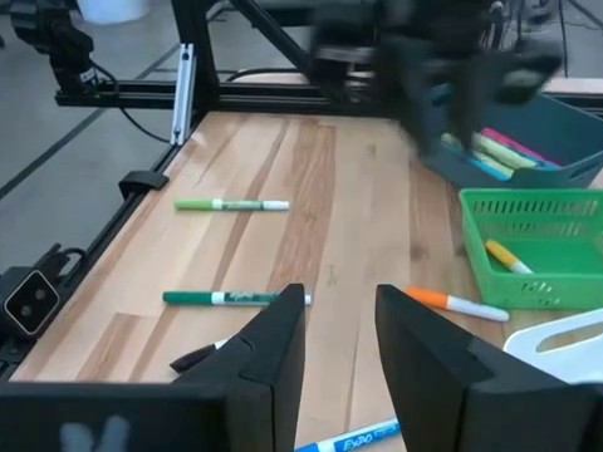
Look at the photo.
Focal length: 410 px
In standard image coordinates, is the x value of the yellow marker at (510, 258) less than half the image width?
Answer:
no
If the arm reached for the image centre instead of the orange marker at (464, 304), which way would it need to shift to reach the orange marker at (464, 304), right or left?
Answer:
right
